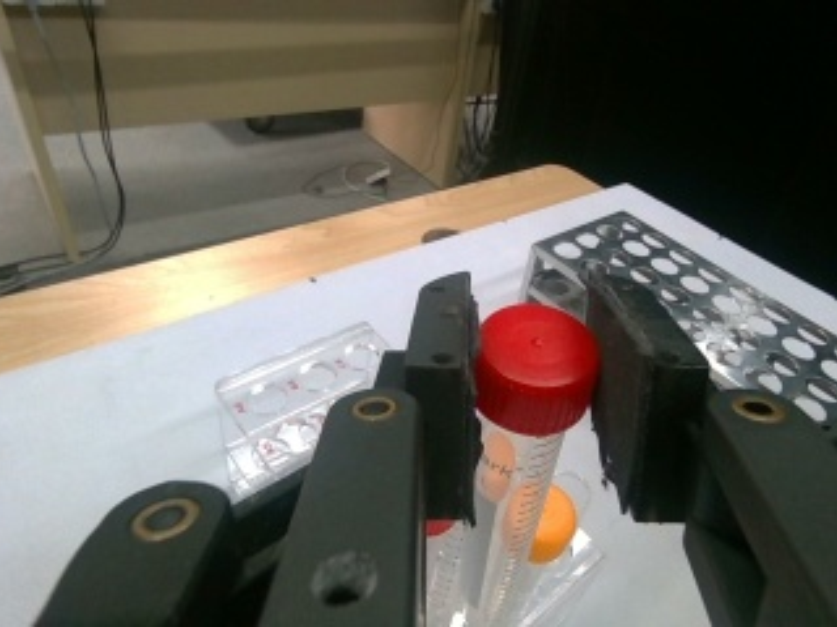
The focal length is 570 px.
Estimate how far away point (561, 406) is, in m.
0.091
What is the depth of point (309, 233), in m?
0.508
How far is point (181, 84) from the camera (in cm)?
137.0
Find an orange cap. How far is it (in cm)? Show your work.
Pixel: (558, 529)
Opposite edges: (547, 559), (566, 497)
Size in the image = sqrt((566 - 547)**2 + (559 - 497)**2) = 65 px
Real size ~ 1.8 cm
Depth = focal length * real size / size in the image = 570 * 1.8 / 65 = 15.8 cm
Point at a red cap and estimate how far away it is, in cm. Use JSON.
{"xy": [537, 356], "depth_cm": 9.4}
